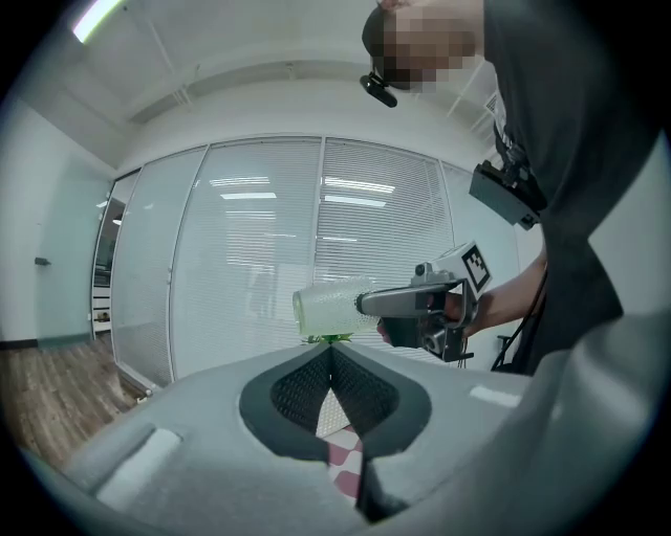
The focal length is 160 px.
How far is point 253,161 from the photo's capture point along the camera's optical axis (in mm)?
1098

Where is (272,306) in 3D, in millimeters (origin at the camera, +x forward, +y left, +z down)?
(958, 399, 260)

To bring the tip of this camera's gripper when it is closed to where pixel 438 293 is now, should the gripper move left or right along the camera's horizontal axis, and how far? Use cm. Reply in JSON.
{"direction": "right", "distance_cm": 11.8}

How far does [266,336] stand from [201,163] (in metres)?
1.631

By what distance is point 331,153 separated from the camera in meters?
1.141

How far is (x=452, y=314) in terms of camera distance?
0.169m

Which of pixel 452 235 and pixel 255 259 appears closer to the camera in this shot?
pixel 255 259

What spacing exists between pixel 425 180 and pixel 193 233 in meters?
1.960

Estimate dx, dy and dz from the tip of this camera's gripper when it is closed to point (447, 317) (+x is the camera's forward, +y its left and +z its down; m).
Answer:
(0.061, -0.135, 0.013)

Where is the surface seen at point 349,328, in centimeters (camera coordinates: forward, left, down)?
(18.9, -1.9, 7.8)

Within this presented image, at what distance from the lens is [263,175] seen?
1.082m

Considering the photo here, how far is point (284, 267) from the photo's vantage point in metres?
0.996

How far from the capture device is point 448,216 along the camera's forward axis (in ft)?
3.740

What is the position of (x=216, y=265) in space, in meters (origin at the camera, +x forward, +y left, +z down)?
(0.968, 0.831, -0.002)

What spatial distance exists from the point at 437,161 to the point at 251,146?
1764mm

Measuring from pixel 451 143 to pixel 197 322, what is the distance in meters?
2.987

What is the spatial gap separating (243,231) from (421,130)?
204.4 centimetres

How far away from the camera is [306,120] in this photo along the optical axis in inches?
46.61

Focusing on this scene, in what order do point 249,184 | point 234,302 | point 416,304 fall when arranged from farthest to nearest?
point 249,184 > point 234,302 > point 416,304

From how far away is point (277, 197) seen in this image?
1.062 metres

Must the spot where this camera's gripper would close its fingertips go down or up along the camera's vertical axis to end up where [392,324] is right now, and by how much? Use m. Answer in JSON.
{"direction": "down", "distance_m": 0.026}

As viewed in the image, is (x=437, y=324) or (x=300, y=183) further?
(x=300, y=183)

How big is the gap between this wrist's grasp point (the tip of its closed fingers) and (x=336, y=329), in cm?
8.0

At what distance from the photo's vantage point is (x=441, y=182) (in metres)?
1.190

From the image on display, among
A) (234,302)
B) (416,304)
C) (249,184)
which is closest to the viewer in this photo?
(416,304)

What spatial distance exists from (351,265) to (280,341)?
2.224ft

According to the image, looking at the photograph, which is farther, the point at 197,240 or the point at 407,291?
the point at 197,240
